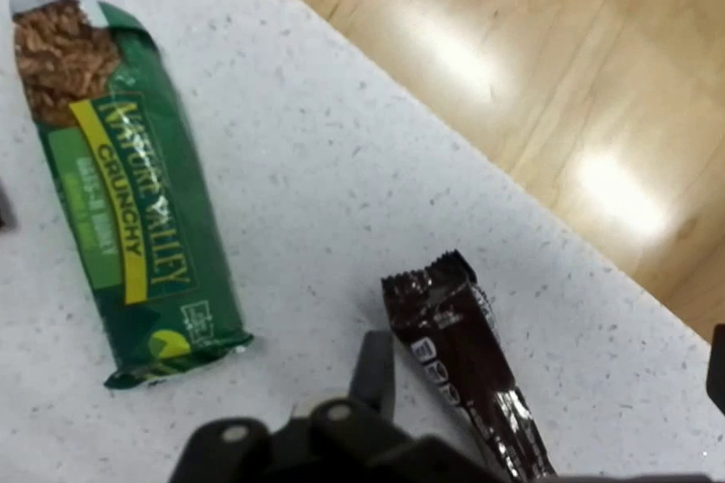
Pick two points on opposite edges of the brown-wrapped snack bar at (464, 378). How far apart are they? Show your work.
Physical size ≈ 7.2 cm
Edge pixels: (420, 268), (502, 470)
Size in the image = √((502 - 420)² + (470 - 268)²) = 218 px
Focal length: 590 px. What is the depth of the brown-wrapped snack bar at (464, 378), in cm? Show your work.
Depth = focal length · physical size / size in the image = 590 · 7.2 / 218 = 19.5 cm
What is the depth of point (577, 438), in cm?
22.5
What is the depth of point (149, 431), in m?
0.23
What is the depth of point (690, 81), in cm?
35.0
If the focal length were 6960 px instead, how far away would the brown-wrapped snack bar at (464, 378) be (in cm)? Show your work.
Depth = focal length · physical size / size in the image = 6960 · 7.2 / 218 = 229.9 cm
